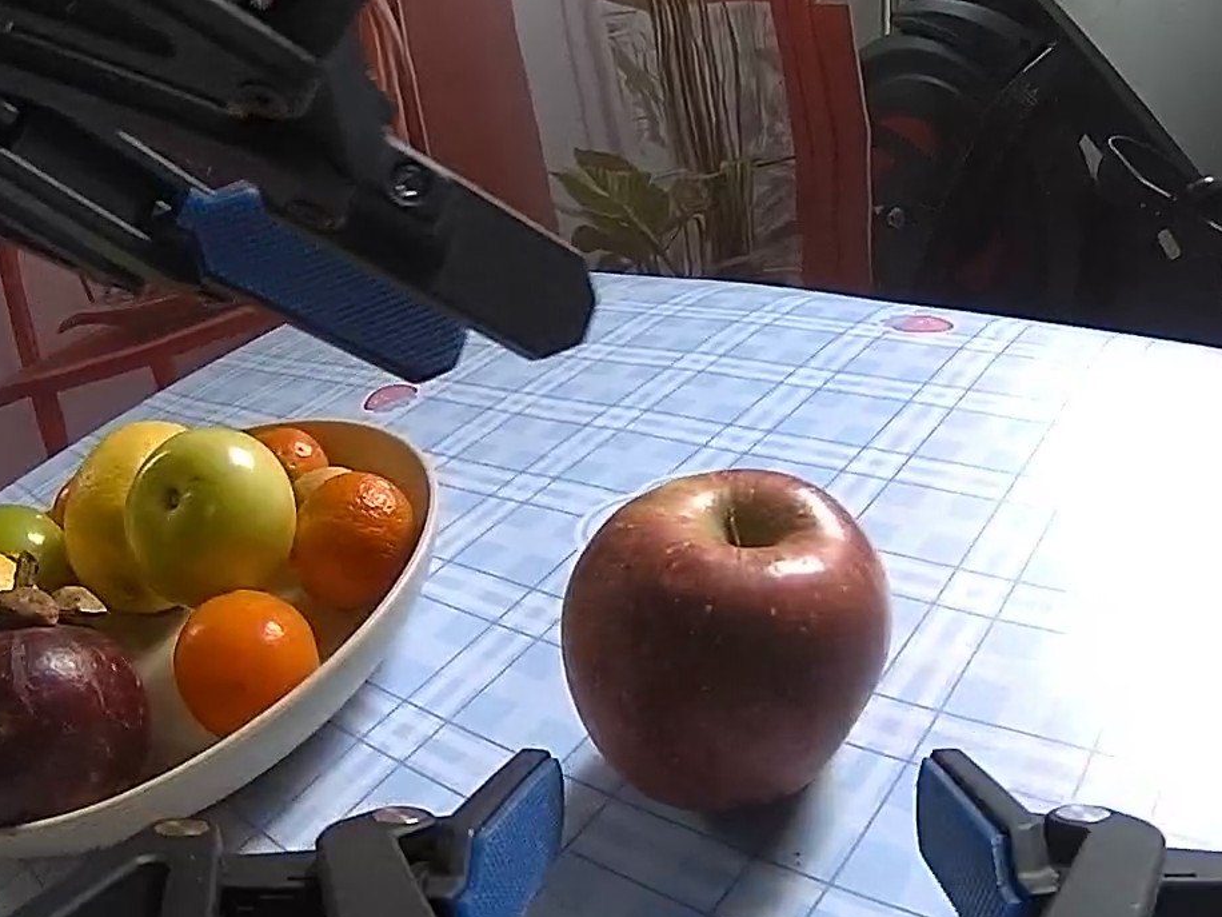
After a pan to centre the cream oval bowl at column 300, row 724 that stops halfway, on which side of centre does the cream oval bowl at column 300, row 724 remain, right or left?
left
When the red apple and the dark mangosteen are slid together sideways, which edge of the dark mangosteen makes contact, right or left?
right
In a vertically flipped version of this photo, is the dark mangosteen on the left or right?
left
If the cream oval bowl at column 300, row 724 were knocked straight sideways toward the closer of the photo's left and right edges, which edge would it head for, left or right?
left
